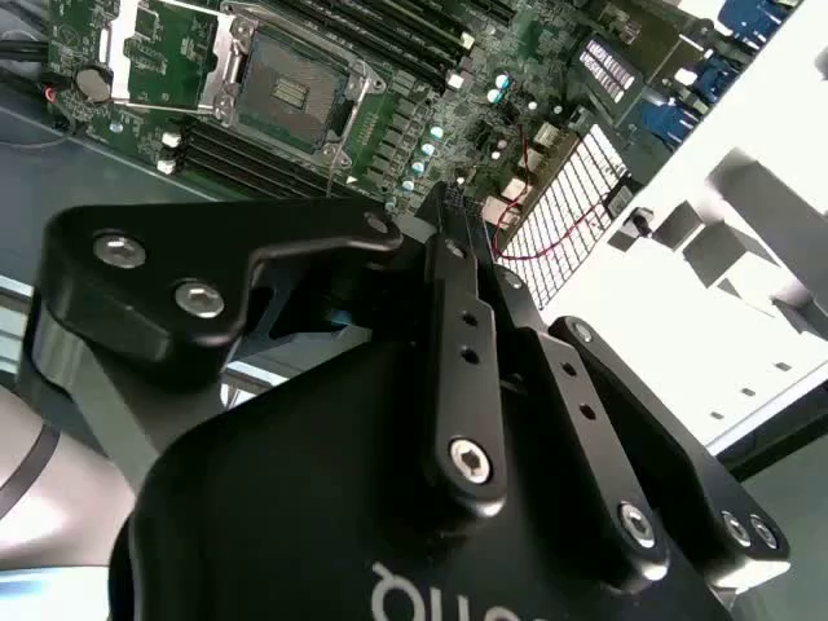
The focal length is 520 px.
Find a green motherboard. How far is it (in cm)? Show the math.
Pixel: (369, 106)
Opposite edges: (62, 106), (553, 106)
Span in the image = 553 - 62 = 491 px
Real span ≈ 31.5 cm
Distance = focal length * real span / span in the image = 520 * 31.5 / 491 = 33.4 cm
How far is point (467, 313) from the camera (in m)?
0.099
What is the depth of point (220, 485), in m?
0.059
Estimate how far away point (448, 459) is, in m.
0.066
